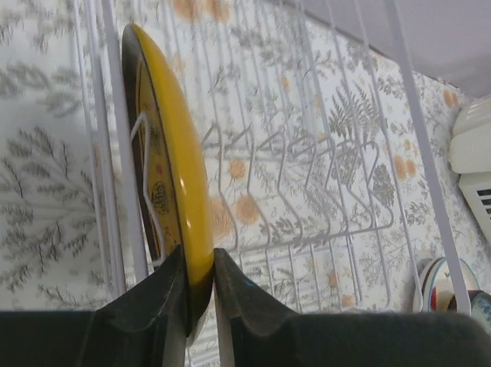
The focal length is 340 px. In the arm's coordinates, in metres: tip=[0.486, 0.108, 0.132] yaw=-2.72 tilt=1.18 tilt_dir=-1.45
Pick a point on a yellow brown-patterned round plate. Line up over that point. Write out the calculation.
Yellow brown-patterned round plate: pixel (177, 180)
Spot straight below the gripper: (108, 265)
Gap right in the image ≈ -0.028 m (measured parallel to the ground, though from here the point appears right of the landing spot)
Gap up in the image ≈ 0.021 m
Image right, in the arm's axes = (cos(yaw), sin(yaw)) = (cos(-2.72), sin(-2.72)) = (-0.912, -0.409)
Image up, in the arm's axes = (-sin(yaw), cos(yaw)) = (0.409, -0.912)
Move = gap right × image right + gap up × image up = -0.028 × (-0.912, -0.409) + 0.021 × (0.409, -0.912) = (0.034, -0.008) m
New position = tip + move = (0.486, 0.108) + (0.034, -0.008) = (0.520, 0.100) m
Length of the move = √(0.034² + (-0.008)²) = 0.035 m
Lined up before the move (within 0.02 m)? 0.035 ≥ 0.02, so no
